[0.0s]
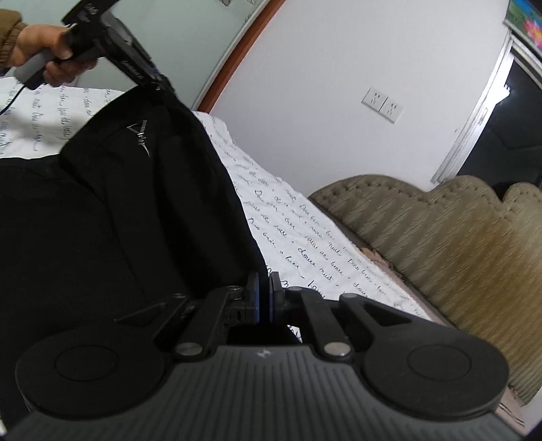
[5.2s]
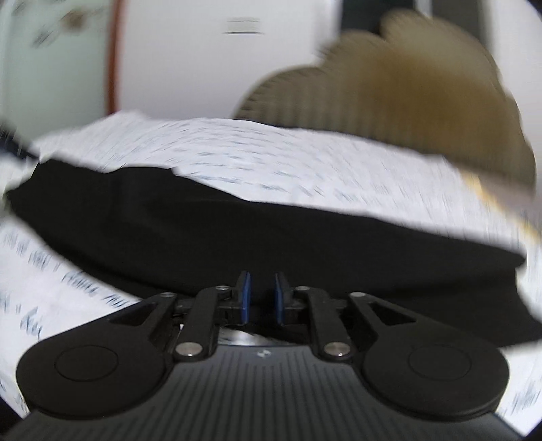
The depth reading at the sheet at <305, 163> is 501 millimeters.
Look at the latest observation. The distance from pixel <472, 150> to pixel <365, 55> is 843 millimeters.
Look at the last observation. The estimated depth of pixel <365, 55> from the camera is 956 millimeters.
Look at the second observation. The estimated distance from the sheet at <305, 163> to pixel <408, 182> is 228 millimeters.
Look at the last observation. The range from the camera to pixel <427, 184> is 482 millimeters.
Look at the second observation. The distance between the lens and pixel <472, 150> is 1063 millimeters.
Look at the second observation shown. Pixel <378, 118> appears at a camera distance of 1081 millimeters.
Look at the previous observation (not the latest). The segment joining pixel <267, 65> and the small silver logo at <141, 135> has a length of 1124 millimeters.
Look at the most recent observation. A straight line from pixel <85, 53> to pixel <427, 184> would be 1600 millimeters long.
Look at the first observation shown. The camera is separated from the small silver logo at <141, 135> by 242 millimeters.
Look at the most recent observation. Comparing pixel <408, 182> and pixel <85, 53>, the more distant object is pixel <85, 53>.
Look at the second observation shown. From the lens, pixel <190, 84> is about 1163 millimeters away.
